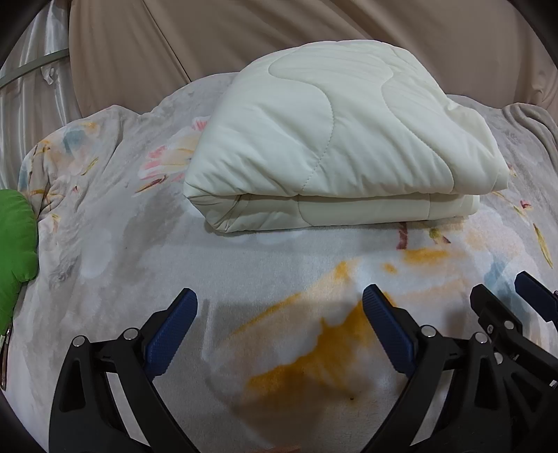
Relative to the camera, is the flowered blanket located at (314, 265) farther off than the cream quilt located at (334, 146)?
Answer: Yes
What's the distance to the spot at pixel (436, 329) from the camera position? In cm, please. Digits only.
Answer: 6.2
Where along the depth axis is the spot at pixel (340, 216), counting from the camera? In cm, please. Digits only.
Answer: 14.8
